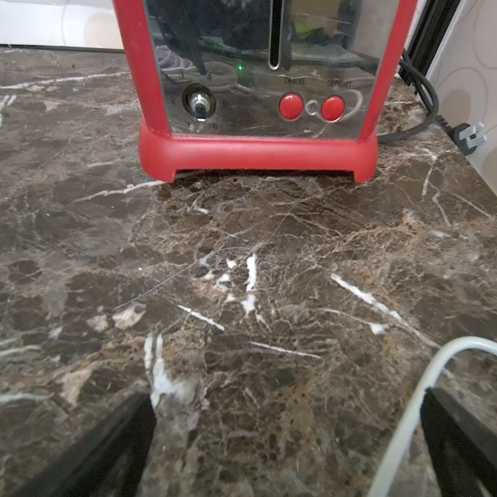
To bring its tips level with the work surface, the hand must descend 5.0 centimetres.
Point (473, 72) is 2.5 centimetres above the work surface.
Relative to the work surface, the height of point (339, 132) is 4.9 centimetres.
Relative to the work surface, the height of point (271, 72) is 8.1 centimetres.
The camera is 15.6 centimetres above the work surface.
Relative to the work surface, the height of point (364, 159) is 3.3 centimetres.
